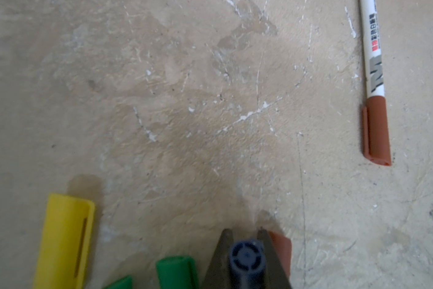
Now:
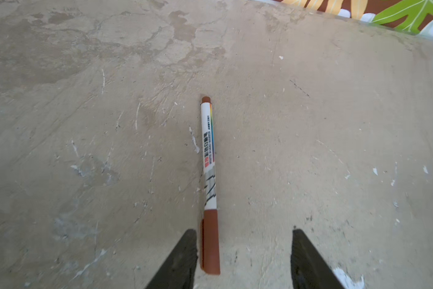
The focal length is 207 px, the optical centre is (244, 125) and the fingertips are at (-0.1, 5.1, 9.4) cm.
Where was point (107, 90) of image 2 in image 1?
out of view
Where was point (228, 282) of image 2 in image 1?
[387, 179]
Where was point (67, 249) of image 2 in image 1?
[230, 89]
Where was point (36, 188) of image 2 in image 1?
[192, 10]
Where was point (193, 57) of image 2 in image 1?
out of view
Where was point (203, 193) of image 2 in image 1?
[370, 79]
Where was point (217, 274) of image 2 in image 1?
[385, 165]
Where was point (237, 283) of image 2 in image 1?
[395, 184]
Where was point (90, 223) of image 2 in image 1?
[250, 70]
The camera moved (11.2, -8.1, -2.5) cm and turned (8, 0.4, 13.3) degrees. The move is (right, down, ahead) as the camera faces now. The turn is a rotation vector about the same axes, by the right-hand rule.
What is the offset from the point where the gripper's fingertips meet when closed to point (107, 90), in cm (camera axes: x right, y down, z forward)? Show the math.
In image 1: out of view, so can't triangulate
Estimated depth ≈ 19.8 cm
Right of the camera ≈ -13.1 cm
Down from the camera ≈ -3.1 cm
Offset = (right, down, depth) - fingertips = (-13.1, -3.1, 19.8) - (-0.1, 5.1, 9.4) = (-13.0, -8.2, 10.4) cm
Between the fingers? no
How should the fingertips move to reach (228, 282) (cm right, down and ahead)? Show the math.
In image 1: (387, 179)
Lens distortion: small
Corrected for the turn = (387, 179) rotated by (-8, -0.4, -13.3) degrees = (402, 174)
Parallax in x = 402 - 228 = 174 px
Pixels from centre = 402 - 244 = 158 px
Depth = (focal length × move right - pixels from centre × move ahead) / parallax = (207 × 11.2 - 158 × (-2.5)) / 174 = (2318.4 - (-395)) / 174 = 2713.4 / 174 = 15.6 cm
Right of the camera ≈ -1.2 cm
Down from the camera ≈ 11.0 cm
Offset = (right, down, depth) - fingertips = (-1.2, 11.0, 15.6) - (-0.1, 5.1, 9.4) = (-1.1, 5.9, 6.2) cm
Between the fingers? no
